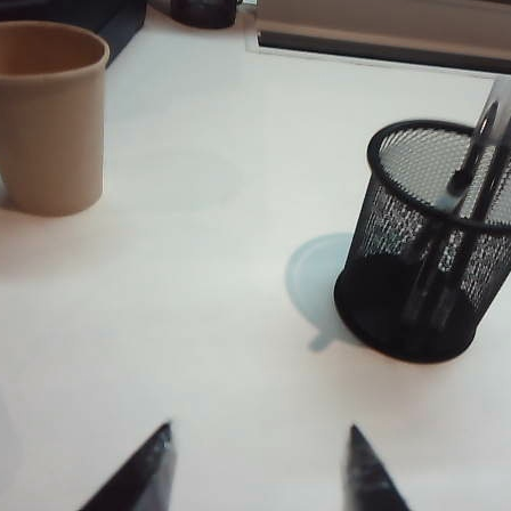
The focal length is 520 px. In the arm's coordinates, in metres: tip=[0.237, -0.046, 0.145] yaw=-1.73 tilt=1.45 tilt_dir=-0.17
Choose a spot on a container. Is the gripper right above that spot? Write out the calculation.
Container: at (448, 243)
Where the gripper would land: below the image
Error right in the image ~ 0.071 m
Error up in the image ~ 0.123 m
Image right, in the arm's axes = (cos(yaw), sin(yaw)) = (cos(-1.73), sin(-1.73)) = (-0.159, -0.987)
Image up, in the arm's axes = (-sin(yaw), cos(yaw)) = (0.987, -0.159)
Move = error right * image right + error up * image up = 0.071 * (-0.159, -0.987) + 0.123 * (0.987, -0.159) = (0.110, -0.090) m
New position = tip + move = (0.237, -0.046) + (0.110, -0.090) = (0.347, -0.136) m
Distance to move = sqrt(0.110**2 + (-0.090)**2) = 0.142 m
Lined up (within 0.02 m)? 0.142 >= 0.02, so no
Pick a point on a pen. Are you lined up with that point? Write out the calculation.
Pen: at (500, 160)
Where the gripper would land: below the image
Error right in the image ~ 0.104 m
Error up in the image ~ 0.178 m
Image right, in the arm's axes = (cos(yaw), sin(yaw)) = (cos(-1.73), sin(-1.73)) = (-0.159, -0.987)
Image up, in the arm's axes = (-sin(yaw), cos(yaw)) = (0.987, -0.159)
Move = error right * image right + error up * image up = 0.104 * (-0.159, -0.987) + 0.178 * (0.987, -0.159) = (0.159, -0.131) m
New position = tip + move = (0.237, -0.046) + (0.159, -0.131) = (0.396, -0.177) m
Distance to move = sqrt(0.159**2 + (-0.131)**2) = 0.206 m
Lined up (within 0.02 m)? 0.206 >= 0.02, so no
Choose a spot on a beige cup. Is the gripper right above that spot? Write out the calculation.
Beige cup: at (32, 113)
Where the gripper would land: below the image
Error right in the image ~ -0.129 m
Error up in the image ~ 0.192 m
Image right, in the arm's axes = (cos(yaw), sin(yaw)) = (cos(-1.73), sin(-1.73)) = (-0.159, -0.987)
Image up, in the arm's axes = (-sin(yaw), cos(yaw)) = (0.987, -0.159)
Move = error right * image right + error up * image up = -0.129 * (-0.159, -0.987) + 0.192 * (0.987, -0.159) = (0.210, 0.097) m
New position = tip + move = (0.237, -0.046) + (0.210, 0.097) = (0.447, 0.051) m
Distance to move = sqrt(0.210**2 + 0.097**2) = 0.231 m
Lined up (within 0.02 m)? 0.231 >= 0.02, so no
